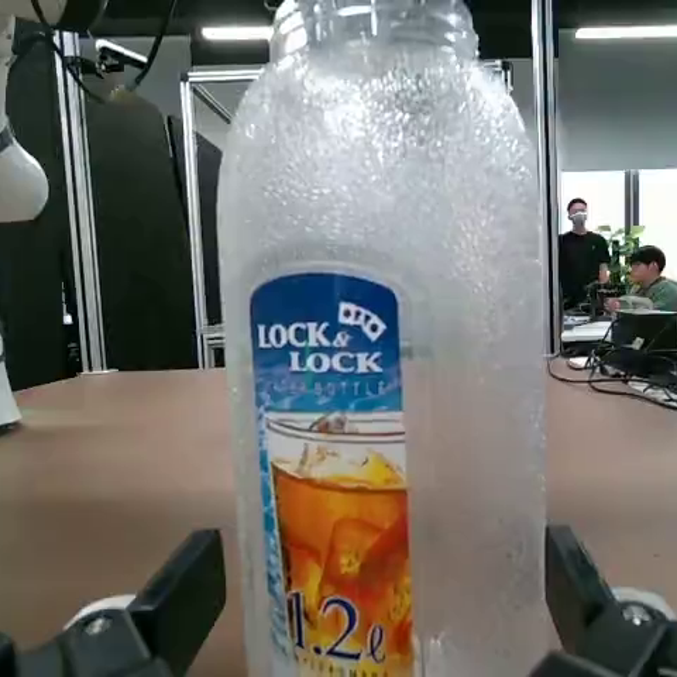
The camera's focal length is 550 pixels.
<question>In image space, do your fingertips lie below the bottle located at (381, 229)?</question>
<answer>yes</answer>
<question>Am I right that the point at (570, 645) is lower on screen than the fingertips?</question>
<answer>yes</answer>
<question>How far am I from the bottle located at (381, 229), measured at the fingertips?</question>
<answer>~0.088 m</answer>
